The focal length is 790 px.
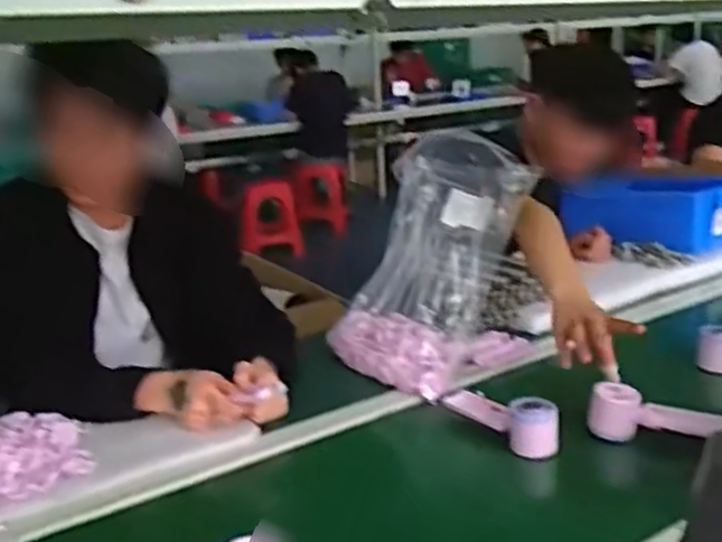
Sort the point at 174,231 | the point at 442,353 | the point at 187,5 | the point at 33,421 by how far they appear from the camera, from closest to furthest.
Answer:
the point at 187,5
the point at 33,421
the point at 442,353
the point at 174,231

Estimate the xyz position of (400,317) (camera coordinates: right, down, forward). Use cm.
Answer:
(6.3, 7.5, 127.5)

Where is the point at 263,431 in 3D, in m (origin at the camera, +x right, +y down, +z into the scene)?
(-0.127, 0.210, 1.040)

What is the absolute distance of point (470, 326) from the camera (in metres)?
1.20

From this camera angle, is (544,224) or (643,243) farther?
(643,243)

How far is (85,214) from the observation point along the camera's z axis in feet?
3.89

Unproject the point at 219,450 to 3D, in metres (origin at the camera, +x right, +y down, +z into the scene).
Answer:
(-0.175, 0.223, 0.984)

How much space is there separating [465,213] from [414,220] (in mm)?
81

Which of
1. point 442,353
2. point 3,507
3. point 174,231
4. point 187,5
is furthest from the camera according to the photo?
point 174,231

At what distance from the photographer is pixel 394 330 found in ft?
4.05

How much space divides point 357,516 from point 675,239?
876 mm

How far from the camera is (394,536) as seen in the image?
119.0 cm

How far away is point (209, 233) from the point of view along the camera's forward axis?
138.6cm

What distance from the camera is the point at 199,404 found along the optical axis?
3.265 feet

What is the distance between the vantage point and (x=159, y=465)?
36.57 inches

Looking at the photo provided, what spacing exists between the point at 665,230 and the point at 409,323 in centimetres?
64.3

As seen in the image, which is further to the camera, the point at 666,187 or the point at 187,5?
the point at 666,187

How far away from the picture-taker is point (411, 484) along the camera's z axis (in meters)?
1.19

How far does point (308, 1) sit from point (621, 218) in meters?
1.28

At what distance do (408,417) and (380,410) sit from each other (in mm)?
74

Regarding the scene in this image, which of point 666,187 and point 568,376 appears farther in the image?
point 666,187

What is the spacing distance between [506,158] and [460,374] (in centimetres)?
33.5

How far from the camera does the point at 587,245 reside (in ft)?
5.35
